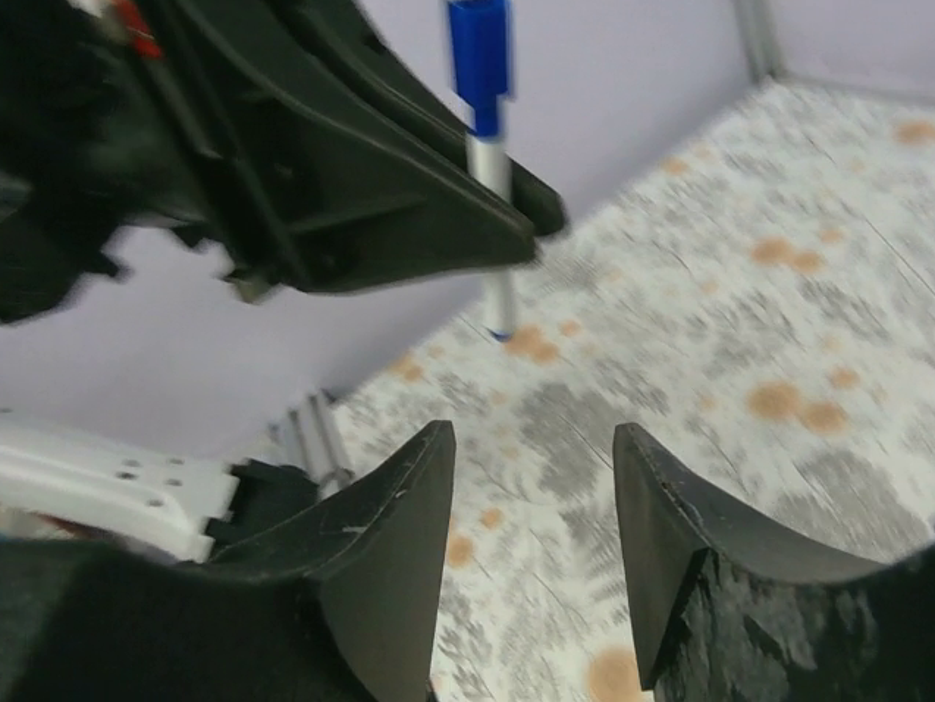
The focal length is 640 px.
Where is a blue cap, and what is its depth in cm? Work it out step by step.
Pixel: (486, 34)
Edge pixels: (454, 68), (508, 67)
Apparent span = sqrt((508 - 454)^2 + (68 - 67)^2) = 54 px
True span: about 1.3 cm
Distance = focal length * true span / apparent span = 640 * 1.3 / 54 = 15.4 cm
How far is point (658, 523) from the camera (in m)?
0.094
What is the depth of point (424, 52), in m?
0.672
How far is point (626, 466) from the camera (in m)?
0.125
